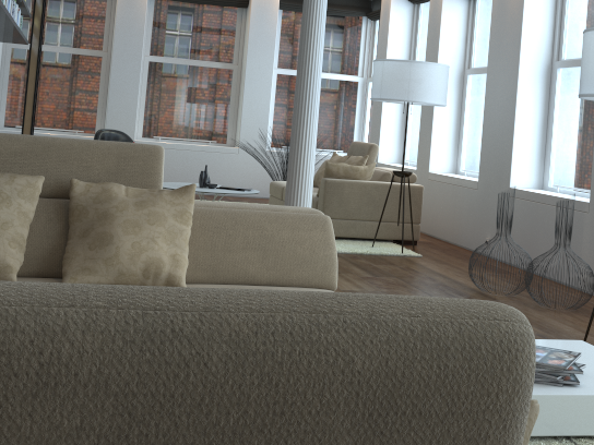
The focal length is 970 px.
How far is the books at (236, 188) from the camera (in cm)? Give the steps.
Endpoints: (216, 187), (252, 191)
Actual size ~ 34.2 cm
Apparent size = sqrt((252 - 216)**2 + (191 - 187)**2) = 36 px
Depth = focal length * actual size / apparent size = 970 * 34.2 / 36 = 921.5 cm
